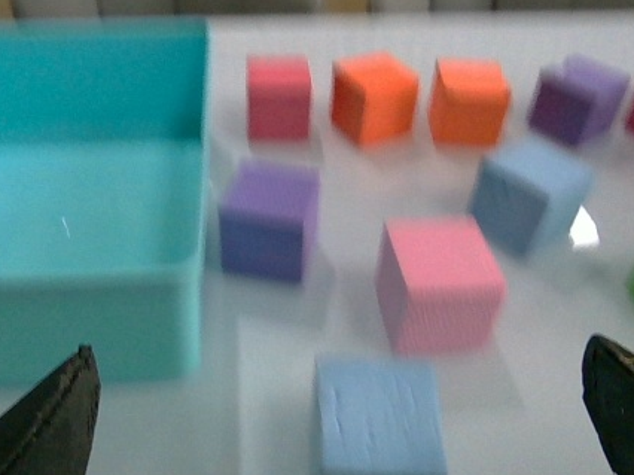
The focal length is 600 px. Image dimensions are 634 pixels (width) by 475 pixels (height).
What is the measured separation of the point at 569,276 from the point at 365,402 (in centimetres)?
23.7

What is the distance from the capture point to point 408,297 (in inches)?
13.65

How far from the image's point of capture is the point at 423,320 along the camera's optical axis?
36.2 centimetres

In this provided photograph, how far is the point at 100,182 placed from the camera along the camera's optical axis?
50.3cm

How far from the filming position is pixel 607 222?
505 mm

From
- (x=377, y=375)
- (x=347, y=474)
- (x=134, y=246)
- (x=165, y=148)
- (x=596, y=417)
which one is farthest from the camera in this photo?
(x=165, y=148)

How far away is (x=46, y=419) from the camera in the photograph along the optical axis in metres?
0.079

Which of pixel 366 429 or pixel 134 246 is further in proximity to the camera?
pixel 134 246

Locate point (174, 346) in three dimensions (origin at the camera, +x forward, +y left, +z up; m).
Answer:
(0.331, 0.080, -0.061)

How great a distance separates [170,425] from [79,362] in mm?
267

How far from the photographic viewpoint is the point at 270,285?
42.6 centimetres

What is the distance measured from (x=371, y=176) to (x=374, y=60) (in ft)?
0.392

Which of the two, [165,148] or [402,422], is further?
[165,148]

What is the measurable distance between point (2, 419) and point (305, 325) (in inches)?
12.83

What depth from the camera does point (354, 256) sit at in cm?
45.3

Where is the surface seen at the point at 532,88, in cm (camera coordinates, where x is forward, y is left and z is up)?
(68.9, -24.4, 17.0)

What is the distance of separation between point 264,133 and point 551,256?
0.886 feet

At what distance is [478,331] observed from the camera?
376 millimetres

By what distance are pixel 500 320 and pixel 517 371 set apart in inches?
1.63

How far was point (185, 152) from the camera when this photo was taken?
0.544 meters

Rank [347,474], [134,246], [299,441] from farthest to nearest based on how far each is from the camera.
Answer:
[134,246], [299,441], [347,474]

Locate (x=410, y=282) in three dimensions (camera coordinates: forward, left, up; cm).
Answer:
(34.9, -5.3, -2.5)

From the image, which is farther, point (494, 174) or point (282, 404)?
point (494, 174)
